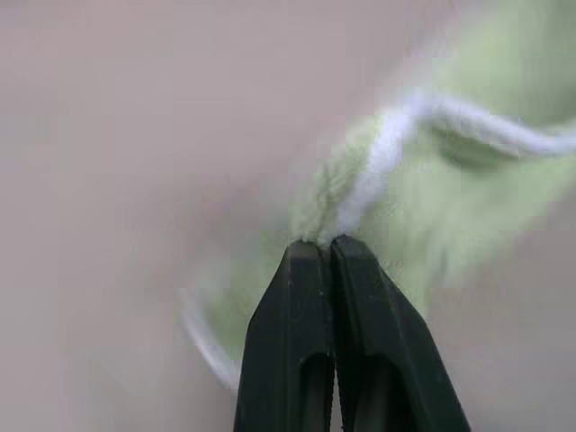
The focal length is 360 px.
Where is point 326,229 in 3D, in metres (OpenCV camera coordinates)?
(0.010, 0.003, 0.091)

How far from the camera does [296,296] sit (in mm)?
67

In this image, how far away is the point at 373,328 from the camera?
61 millimetres

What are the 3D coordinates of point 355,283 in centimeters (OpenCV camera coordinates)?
(1.3, 1.3, 6.9)

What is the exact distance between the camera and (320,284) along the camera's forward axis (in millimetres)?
70

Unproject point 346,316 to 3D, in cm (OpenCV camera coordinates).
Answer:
(1.1, 1.8, 6.6)

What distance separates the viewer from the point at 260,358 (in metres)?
0.059

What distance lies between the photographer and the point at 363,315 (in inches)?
2.49

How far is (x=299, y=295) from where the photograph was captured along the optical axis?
0.067 m

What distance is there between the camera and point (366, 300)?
2.61 inches

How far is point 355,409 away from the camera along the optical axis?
63mm

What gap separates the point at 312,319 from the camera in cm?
6.3
